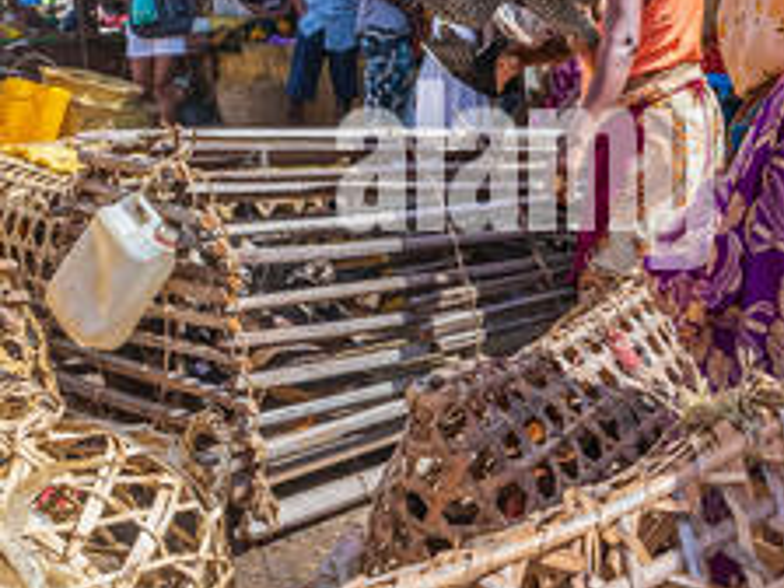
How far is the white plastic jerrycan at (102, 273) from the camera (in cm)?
217.8
